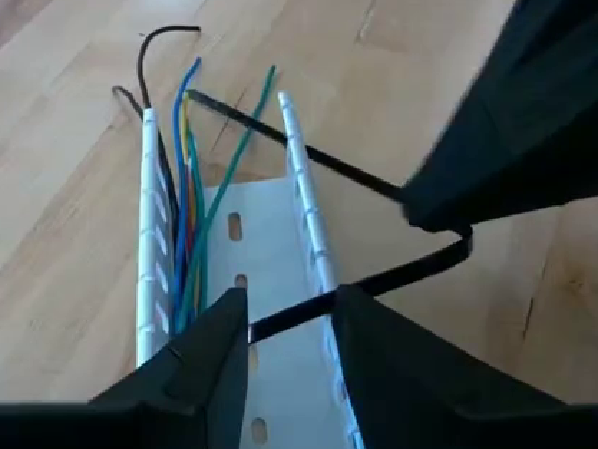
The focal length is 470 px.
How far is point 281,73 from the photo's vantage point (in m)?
0.243

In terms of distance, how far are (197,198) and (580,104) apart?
5.43 inches

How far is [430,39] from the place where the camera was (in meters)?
0.262

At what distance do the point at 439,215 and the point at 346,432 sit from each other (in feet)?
0.241

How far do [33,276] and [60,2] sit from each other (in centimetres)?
19.8

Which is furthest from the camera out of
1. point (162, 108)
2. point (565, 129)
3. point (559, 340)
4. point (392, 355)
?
point (162, 108)

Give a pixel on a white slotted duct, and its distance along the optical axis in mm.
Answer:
(263, 237), 187 mm

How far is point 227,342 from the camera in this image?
7.5 cm

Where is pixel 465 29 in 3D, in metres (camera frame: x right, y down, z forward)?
(0.092, -0.109, 0.268)

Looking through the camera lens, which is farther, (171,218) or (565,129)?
(171,218)

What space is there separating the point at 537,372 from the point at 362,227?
7.8cm

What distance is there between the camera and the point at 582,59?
0.107 meters

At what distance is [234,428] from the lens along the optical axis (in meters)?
0.080

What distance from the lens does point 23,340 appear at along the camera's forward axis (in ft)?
0.521

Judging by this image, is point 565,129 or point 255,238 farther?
point 255,238

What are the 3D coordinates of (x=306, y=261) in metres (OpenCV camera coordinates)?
(0.002, 0.014, 0.173)

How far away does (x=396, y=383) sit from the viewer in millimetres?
74

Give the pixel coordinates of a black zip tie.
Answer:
(406, 274)

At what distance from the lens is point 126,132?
217 millimetres
